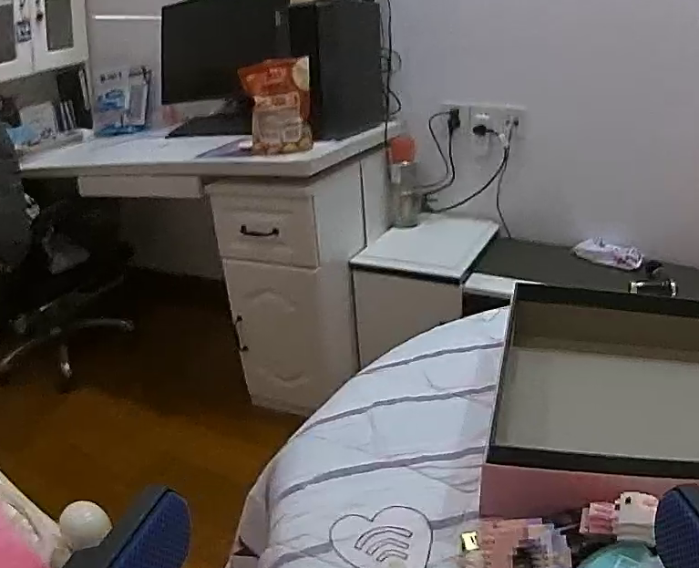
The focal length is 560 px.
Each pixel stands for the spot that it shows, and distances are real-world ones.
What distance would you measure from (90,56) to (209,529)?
201.1 centimetres

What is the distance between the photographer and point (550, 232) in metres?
1.56

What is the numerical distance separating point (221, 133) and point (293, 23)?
487 mm

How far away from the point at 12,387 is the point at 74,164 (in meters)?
0.84

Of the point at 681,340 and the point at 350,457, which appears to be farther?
the point at 681,340

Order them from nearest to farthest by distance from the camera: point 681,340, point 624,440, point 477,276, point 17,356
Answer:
point 624,440, point 681,340, point 477,276, point 17,356

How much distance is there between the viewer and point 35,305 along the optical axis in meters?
1.71

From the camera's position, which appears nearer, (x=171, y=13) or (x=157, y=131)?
(x=171, y=13)

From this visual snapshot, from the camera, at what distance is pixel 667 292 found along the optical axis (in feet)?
3.92

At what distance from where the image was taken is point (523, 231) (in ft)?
5.25

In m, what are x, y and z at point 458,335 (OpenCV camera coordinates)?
(0.106, 0.050, 0.540)

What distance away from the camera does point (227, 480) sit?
1339 mm

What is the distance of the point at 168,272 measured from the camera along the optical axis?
94.40 inches

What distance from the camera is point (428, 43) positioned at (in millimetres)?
1507

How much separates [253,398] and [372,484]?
51.58 inches

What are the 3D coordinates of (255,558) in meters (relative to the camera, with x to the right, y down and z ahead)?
(-0.090, 0.243, 0.458)

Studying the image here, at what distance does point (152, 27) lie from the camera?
1.96 metres
